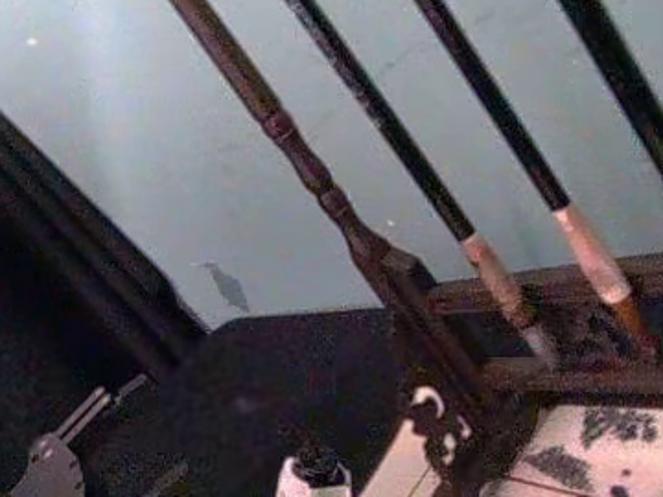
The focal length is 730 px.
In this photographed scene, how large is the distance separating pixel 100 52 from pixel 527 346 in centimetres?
46.8

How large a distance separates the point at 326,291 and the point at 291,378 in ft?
0.32

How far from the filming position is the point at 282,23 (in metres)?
0.46

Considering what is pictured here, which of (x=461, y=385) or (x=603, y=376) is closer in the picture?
(x=603, y=376)

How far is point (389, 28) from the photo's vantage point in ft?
1.34

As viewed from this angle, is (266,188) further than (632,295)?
Yes

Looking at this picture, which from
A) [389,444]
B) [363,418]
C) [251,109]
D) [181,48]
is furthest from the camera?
[181,48]

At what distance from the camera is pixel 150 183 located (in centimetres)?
74.9

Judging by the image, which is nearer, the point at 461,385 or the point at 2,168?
the point at 461,385

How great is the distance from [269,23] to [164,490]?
295 millimetres

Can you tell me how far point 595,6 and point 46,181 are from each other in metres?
0.80

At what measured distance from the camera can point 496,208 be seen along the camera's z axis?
1.491ft

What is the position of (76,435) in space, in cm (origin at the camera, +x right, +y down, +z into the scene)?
(-14.2, 10.4, 38.7)

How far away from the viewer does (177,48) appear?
22.07 inches

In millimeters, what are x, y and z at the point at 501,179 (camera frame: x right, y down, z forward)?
(98, -39, 434)

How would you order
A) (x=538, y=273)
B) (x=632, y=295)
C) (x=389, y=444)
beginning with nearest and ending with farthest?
(x=632, y=295)
(x=538, y=273)
(x=389, y=444)

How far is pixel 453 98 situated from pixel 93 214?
0.60 meters

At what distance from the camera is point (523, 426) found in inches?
14.24

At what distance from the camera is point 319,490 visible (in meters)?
0.12

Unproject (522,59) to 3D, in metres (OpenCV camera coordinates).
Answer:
(0.092, -0.092, 0.371)

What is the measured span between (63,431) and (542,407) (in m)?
0.26

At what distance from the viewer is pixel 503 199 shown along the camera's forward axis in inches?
17.49

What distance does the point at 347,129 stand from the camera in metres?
0.49
